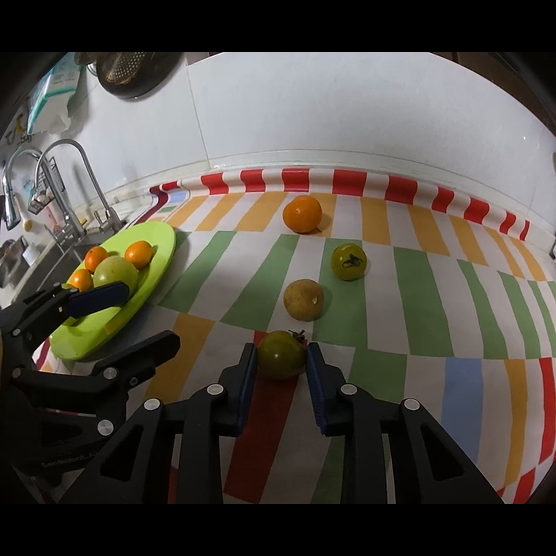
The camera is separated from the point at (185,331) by 153 mm.
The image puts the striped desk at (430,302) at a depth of 143 mm.
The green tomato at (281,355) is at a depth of 110 mm.
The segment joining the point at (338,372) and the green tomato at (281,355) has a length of 33 mm.
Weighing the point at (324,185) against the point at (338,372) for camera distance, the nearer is the point at (338,372).
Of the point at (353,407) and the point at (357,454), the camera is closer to the point at (357,454).
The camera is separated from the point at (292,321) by 149 mm.
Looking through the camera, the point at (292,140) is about 249 mm away.
